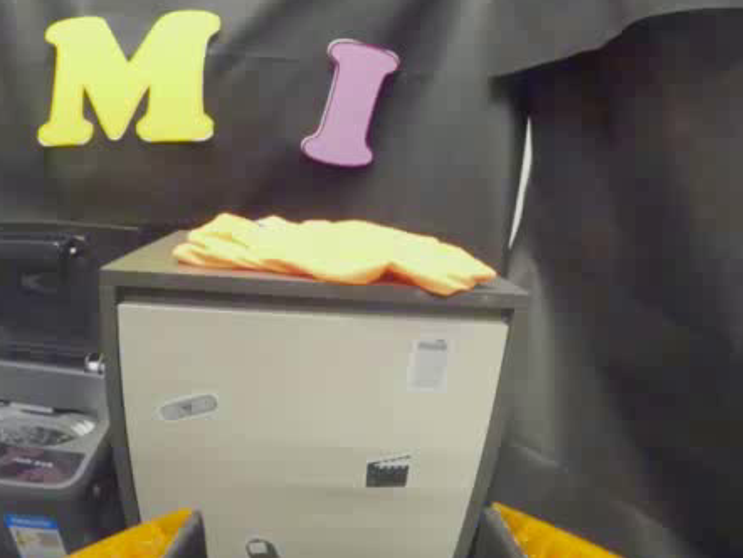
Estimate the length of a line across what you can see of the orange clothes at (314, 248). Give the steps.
Physical size ≈ 30.2 cm
Opposite edges: (186, 235), (492, 268)
Apparent size = sqrt((492 - 186)^2 + (268 - 235)^2) = 308 px
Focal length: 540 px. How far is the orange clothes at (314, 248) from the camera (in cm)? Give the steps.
Depth = focal length * physical size / apparent size = 540 * 30.2 / 308 = 52.9 cm
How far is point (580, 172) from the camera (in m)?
0.828
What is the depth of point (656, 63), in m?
0.596
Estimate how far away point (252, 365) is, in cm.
45.9
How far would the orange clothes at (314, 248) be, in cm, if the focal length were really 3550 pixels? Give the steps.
Depth = focal length * physical size / apparent size = 3550 * 30.2 / 308 = 348.1 cm
